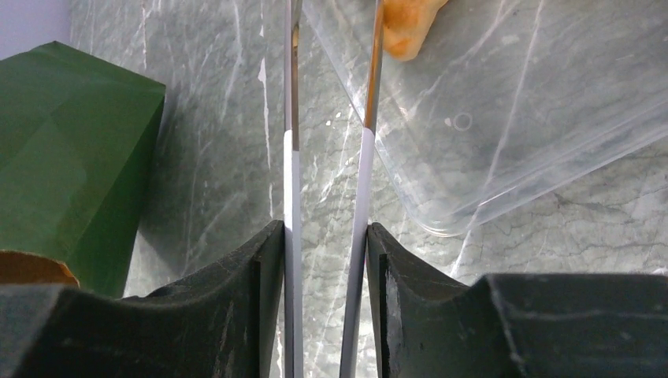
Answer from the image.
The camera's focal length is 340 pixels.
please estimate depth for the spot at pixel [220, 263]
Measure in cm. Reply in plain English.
Maybe 9.7 cm.
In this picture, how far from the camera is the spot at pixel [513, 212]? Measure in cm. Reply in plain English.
The depth is 18.8 cm.
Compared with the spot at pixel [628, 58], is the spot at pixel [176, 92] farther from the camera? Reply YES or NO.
YES.
